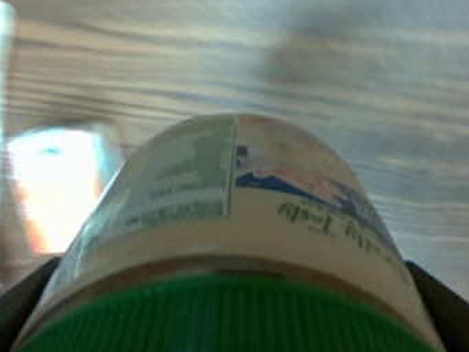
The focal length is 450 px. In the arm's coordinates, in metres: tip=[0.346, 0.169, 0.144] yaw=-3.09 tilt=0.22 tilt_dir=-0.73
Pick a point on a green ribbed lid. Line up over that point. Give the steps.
Green ribbed lid: pixel (204, 322)
Spot straight below the gripper: (284, 106)
Gap right in the picture ~ 0.001 m
Gap up in the picture ~ 0.019 m, after correcting for the viewing angle (in raw pixels, the point is below the landing spot)
Picture right, in the arm's axes = (cos(yaw), sin(yaw)) = (cos(-3.09), sin(-3.09)) = (-0.999, -0.052)
Picture up, in the arm's axes = (-sin(yaw), cos(yaw)) = (0.052, -0.999)
Move = gap right * picture right + gap up * picture up = 0.001 * (-0.999, -0.052) + 0.019 * (0.052, -0.999) = (0.000, -0.019) m
Target = tip + move = (0.346, 0.169) + (0.000, -0.019) = (0.346, 0.150) m
Distance to move = sqrt(0.000**2 + (-0.019)**2) = 0.019 m
Lined up before the move (within 0.02 m)? 0.019 < 0.02, so yes
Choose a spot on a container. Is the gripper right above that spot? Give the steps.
Container: pixel (231, 270)
Spot straight below the gripper: (284, 106)
Gap right in the picture ~ 0.003 m
Gap up in the picture ~ 0.022 m, after correcting for the viewing angle (in raw pixels, the point is below the landing spot)
Picture right, in the arm's axes = (cos(yaw), sin(yaw)) = (cos(-3.09), sin(-3.09)) = (-0.999, -0.052)
Picture up, in the arm's axes = (-sin(yaw), cos(yaw)) = (0.052, -0.999)
Move = gap right * picture right + gap up * picture up = 0.003 * (-0.999, -0.052) + 0.022 * (0.052, -0.999) = (-0.002, -0.022) m
Target = tip + move = (0.346, 0.169) + (-0.002, -0.022) = (0.344, 0.147) m
Distance to move = sqrt((-0.002)**2 + (-0.022)**2) = 0.022 m
Lined up (within 0.02 m)? 0.022 >= 0.02, so no
